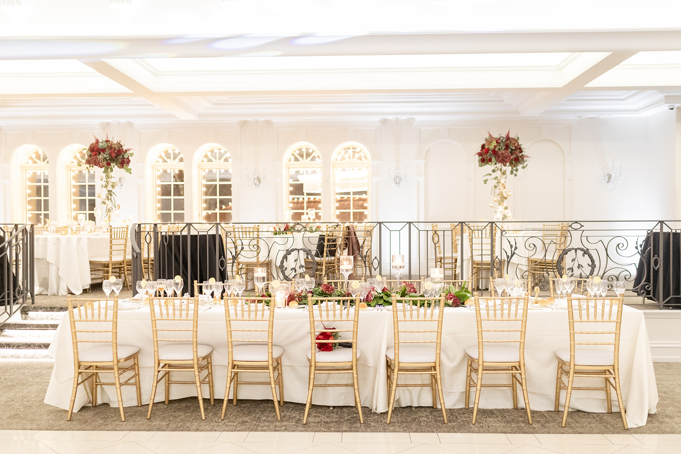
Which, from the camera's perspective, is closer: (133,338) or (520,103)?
(133,338)

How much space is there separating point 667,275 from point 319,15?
513cm

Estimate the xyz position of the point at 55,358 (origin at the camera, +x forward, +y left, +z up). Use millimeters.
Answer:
(4078, 2329, -1073)

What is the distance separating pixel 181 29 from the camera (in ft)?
17.2

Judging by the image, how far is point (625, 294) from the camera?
718 centimetres

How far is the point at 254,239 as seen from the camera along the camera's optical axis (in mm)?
7316

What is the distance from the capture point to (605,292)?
4305 mm

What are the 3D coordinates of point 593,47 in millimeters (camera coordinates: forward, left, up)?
(5254, -2664, 1890)

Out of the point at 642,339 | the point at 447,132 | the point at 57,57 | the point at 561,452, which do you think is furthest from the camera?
the point at 447,132

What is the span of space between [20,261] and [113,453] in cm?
602

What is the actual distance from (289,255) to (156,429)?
404 cm

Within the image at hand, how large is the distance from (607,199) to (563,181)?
0.98 metres

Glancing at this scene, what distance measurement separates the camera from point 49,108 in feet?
34.3

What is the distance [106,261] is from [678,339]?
8.02 meters

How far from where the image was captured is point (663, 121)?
9.80 meters

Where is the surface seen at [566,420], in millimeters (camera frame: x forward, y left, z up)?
(3842, -1745, -1490)

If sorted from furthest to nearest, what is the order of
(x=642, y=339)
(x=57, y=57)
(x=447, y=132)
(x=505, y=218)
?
(x=447, y=132)
(x=505, y=218)
(x=57, y=57)
(x=642, y=339)

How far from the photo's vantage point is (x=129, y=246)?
8.61 meters

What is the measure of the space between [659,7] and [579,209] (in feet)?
19.8

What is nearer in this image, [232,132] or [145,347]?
[145,347]

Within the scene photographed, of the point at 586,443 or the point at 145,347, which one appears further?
the point at 145,347

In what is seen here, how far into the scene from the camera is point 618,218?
10578 mm

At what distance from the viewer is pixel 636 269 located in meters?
6.34
